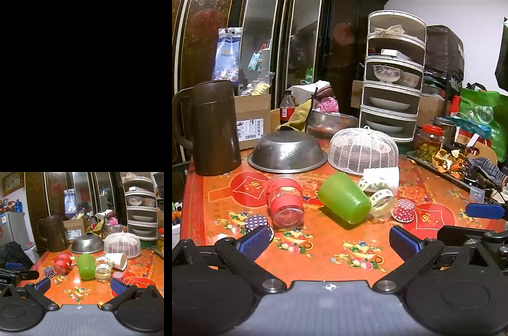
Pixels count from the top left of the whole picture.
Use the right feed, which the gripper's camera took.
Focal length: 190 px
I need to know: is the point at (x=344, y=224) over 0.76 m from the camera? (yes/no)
No
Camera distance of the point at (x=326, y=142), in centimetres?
The depth is 77.2 cm.
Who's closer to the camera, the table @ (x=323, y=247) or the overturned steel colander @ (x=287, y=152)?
The closer one is the table.
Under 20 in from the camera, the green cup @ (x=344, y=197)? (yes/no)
Yes
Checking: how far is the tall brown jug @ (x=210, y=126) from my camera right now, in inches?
It's 16.0 in away.
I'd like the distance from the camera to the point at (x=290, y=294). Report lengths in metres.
The point at (x=290, y=294) sits about 0.051 m away.
